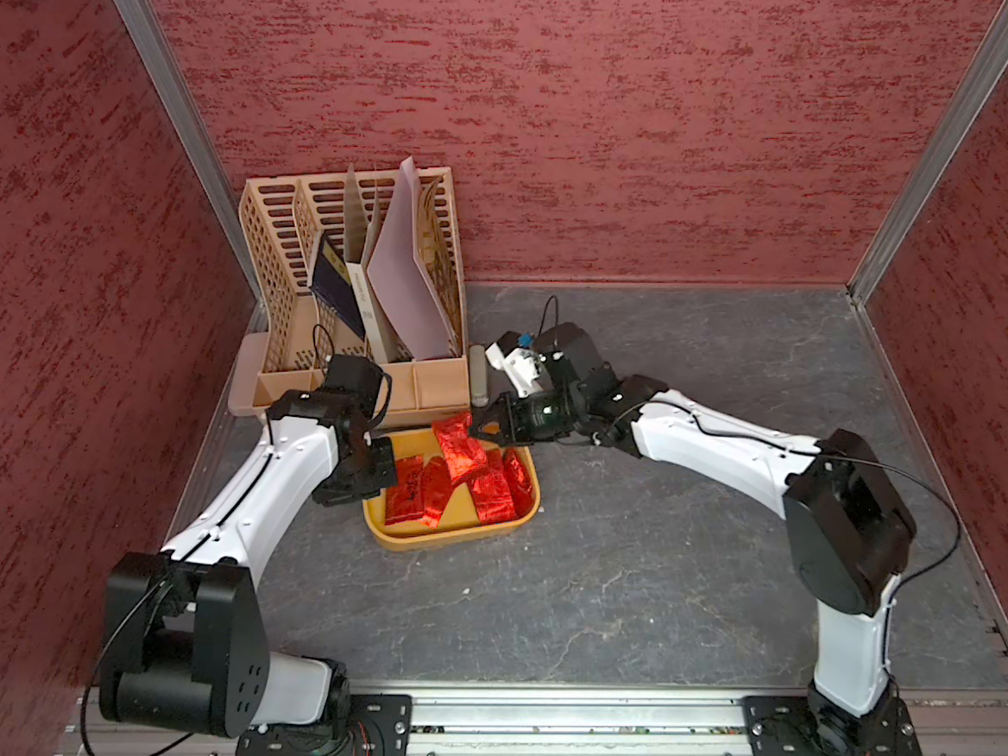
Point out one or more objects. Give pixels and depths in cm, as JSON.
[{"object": "dark blue booklet", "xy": [330, 273], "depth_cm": 97.3}, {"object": "brown cardboard sheet", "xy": [353, 197], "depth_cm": 101.9}, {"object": "beige thin book", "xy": [375, 343], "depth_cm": 95.4}]
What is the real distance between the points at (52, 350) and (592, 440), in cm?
63.4
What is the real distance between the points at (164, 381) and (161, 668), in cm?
62.3
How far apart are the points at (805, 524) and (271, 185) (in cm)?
90.7
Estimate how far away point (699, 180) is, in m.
1.083
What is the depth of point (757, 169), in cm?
106.8
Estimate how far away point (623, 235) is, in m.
1.180
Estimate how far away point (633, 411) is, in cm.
63.0
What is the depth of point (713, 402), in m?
1.078
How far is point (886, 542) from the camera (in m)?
0.518
